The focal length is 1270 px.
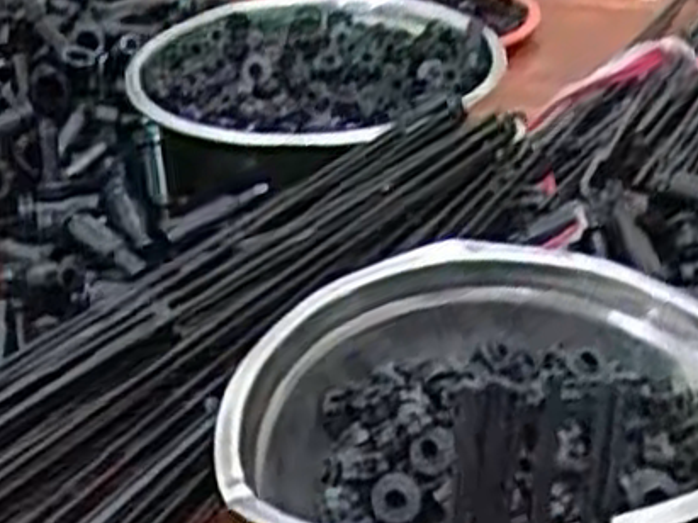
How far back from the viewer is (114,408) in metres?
0.521

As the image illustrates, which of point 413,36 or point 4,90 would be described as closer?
point 4,90

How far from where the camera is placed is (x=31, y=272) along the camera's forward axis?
65.7cm

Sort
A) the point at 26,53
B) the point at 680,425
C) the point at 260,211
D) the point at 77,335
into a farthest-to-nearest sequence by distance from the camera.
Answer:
1. the point at 26,53
2. the point at 260,211
3. the point at 77,335
4. the point at 680,425

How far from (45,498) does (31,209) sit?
0.255m

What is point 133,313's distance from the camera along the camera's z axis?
1.863ft

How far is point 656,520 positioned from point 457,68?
0.393 metres

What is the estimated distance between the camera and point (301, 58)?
2.586 feet

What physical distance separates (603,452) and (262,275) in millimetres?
183

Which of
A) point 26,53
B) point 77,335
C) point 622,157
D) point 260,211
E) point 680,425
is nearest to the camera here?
point 680,425

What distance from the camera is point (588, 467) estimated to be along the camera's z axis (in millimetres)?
476

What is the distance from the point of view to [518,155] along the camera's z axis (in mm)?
663

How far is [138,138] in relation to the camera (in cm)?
71.7

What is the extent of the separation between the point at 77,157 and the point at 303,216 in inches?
7.04

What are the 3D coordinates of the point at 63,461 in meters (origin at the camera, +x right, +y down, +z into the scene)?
(-0.115, 0.081, 0.509)

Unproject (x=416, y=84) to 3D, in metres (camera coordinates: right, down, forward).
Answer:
(0.040, -0.105, 0.756)

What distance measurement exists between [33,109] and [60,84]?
41 millimetres

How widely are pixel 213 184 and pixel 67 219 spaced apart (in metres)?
0.082

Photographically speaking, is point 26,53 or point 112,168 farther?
point 26,53

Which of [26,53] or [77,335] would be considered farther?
[26,53]

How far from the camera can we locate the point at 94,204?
2.308 ft

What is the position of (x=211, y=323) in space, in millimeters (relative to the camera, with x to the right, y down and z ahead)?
(-61, 28, 565)

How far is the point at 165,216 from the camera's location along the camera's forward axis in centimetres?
67.9
